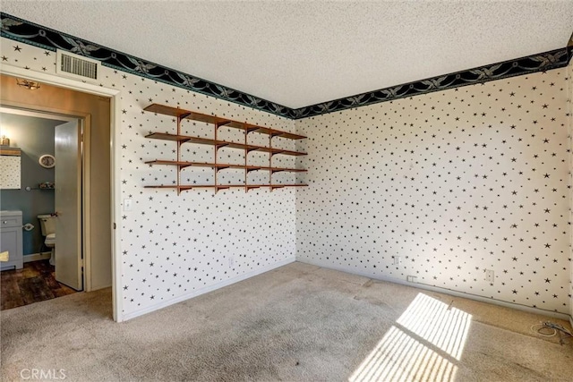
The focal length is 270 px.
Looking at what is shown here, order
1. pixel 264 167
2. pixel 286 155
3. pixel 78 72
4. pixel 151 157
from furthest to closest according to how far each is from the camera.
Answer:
1. pixel 286 155
2. pixel 264 167
3. pixel 151 157
4. pixel 78 72

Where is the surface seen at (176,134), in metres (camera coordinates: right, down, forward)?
(-1.16, -0.59, 2.83)

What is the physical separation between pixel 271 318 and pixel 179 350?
85cm

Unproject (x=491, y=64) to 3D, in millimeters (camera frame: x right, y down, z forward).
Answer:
(2110, -1297, 2752)

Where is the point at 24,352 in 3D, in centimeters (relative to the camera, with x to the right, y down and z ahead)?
(-196, 121, 201)

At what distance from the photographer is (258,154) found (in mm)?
3908

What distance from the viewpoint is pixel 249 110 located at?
374cm

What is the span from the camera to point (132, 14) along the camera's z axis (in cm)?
194

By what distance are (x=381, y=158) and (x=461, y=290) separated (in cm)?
177

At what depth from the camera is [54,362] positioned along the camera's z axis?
1892 mm

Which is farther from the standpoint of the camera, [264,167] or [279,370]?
[264,167]

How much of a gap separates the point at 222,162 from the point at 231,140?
0.33m

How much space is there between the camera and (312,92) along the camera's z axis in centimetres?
359

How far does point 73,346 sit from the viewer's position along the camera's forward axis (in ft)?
6.86

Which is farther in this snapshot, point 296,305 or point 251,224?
point 251,224

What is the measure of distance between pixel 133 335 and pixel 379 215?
297 cm

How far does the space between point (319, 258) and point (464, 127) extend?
8.54 feet

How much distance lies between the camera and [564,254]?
2.48 meters

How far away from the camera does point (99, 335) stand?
2.24 meters

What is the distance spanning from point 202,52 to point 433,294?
3530 mm

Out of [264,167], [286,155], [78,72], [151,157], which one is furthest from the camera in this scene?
[286,155]

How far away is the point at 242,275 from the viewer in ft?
11.9

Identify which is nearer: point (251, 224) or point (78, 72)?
point (78, 72)
